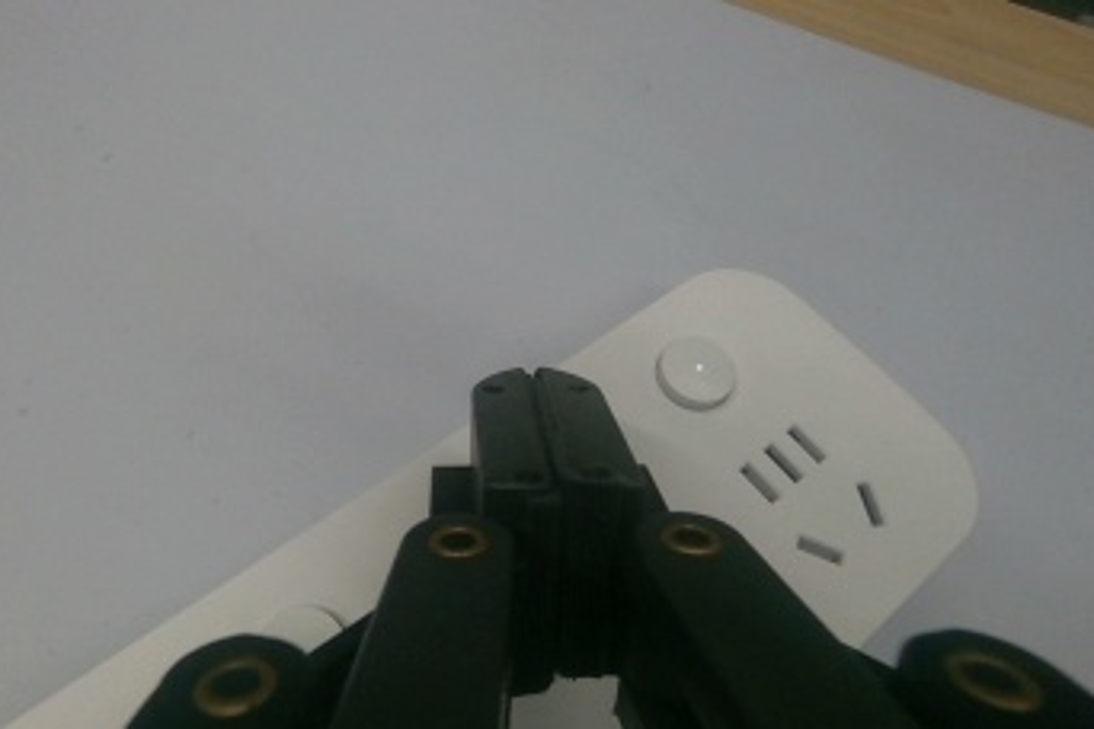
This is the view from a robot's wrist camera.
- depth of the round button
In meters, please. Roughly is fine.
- 0.13 m
